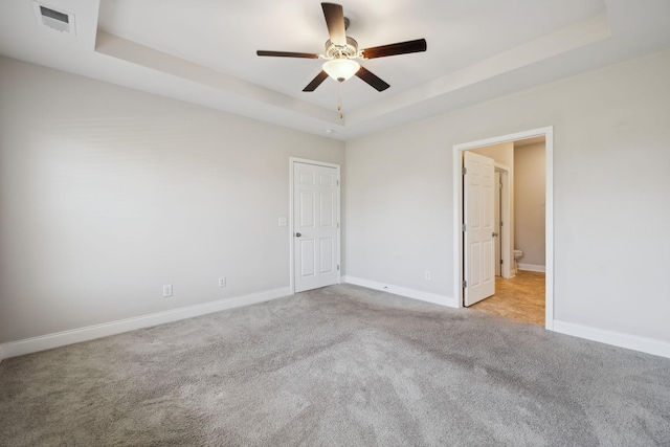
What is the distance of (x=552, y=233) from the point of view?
2.98 metres

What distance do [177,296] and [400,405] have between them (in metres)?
2.80

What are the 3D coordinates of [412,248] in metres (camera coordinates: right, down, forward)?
(1.17, 0.38, 4.26)

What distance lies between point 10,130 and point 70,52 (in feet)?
2.86

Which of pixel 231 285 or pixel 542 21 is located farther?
pixel 231 285

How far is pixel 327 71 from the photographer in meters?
2.33

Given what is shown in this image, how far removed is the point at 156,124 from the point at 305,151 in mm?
2081

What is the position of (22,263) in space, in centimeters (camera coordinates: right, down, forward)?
(-281, 36, 255)

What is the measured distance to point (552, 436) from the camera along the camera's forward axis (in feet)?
5.16

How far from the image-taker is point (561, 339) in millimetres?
2771

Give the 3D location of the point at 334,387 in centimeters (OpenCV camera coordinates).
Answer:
(0, 117, 203)

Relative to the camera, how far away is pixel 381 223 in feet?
15.4

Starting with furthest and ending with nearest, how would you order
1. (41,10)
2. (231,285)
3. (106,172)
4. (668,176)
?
(231,285)
(106,172)
(668,176)
(41,10)

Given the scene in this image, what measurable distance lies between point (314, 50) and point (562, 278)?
3.41 metres

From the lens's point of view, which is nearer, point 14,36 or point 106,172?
point 14,36

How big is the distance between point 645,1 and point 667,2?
144mm

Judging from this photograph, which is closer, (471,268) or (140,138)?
(140,138)

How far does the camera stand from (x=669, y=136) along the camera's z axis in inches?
94.6

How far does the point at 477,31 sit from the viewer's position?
2.44 metres

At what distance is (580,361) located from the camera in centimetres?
236

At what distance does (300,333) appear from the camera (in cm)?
300

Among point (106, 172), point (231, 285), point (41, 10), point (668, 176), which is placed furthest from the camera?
point (231, 285)

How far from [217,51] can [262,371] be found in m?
2.93
